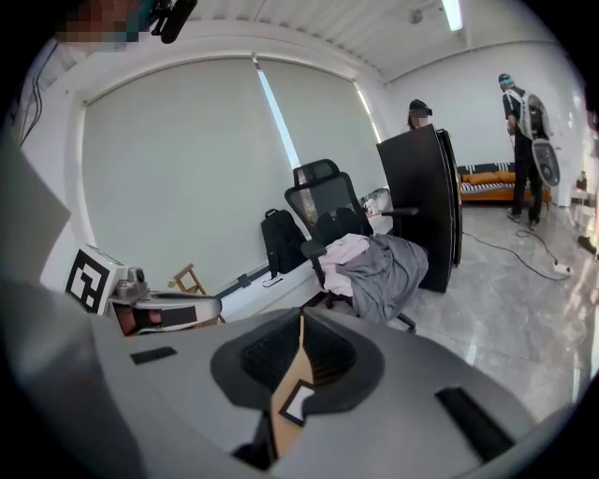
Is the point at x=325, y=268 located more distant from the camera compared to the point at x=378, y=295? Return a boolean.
True
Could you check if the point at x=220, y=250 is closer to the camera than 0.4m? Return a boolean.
False
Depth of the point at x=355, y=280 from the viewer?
0.571m
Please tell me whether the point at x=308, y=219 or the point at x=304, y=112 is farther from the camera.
The point at x=304, y=112
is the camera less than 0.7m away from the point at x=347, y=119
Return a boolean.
False
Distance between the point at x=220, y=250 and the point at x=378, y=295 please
1.076m
